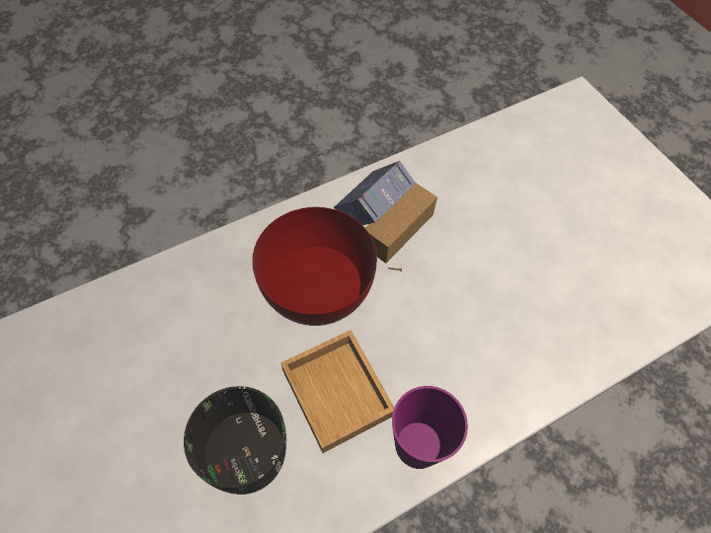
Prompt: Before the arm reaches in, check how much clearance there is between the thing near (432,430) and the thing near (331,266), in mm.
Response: 147

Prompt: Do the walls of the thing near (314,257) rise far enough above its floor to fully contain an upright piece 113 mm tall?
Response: no

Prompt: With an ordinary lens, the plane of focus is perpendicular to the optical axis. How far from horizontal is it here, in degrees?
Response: 30

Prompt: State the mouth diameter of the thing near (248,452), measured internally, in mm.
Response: 113

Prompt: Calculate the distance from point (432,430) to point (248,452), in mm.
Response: 245

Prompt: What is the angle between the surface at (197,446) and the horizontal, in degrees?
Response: 86

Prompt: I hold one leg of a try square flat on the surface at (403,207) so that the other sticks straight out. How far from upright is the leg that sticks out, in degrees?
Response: 0

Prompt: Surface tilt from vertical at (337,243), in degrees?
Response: 27

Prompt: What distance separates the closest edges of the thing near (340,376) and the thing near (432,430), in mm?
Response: 14

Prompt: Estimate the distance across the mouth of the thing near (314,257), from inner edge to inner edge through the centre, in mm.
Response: 172

